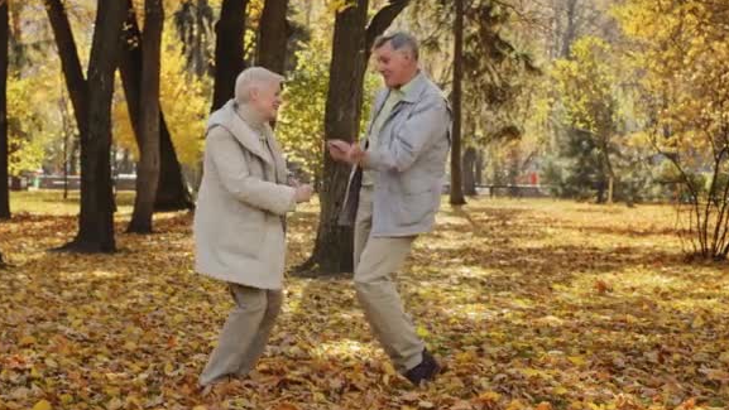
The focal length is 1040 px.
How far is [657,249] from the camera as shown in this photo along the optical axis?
1766cm

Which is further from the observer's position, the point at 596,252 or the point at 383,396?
the point at 596,252

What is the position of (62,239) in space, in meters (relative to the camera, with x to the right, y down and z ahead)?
(-5.09, 0.57, 17.47)

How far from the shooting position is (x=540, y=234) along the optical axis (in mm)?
21870

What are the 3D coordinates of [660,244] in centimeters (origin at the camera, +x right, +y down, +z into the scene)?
(540, 72, 1889)

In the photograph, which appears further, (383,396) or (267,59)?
(267,59)

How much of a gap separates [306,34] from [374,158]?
3481 centimetres

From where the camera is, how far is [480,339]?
7.78 metres

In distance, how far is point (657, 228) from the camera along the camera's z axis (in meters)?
24.0

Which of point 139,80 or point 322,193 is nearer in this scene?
point 322,193

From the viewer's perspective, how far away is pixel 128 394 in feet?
18.3

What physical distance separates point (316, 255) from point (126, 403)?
6752 mm

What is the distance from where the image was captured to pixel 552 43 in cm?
6469

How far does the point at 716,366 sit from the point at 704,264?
26.6ft

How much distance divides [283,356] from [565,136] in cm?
3867

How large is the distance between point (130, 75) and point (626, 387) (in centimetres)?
1783

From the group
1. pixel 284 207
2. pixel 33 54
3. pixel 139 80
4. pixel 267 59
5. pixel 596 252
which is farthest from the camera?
pixel 33 54

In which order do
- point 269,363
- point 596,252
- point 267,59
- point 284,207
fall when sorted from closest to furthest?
point 284,207 → point 269,363 → point 267,59 → point 596,252

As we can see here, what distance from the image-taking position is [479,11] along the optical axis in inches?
1016

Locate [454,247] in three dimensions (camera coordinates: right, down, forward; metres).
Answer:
(1.53, 0.73, 17.65)

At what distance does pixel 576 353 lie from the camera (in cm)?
722

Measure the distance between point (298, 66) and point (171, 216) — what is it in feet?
36.8

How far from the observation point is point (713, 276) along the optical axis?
12.9 meters
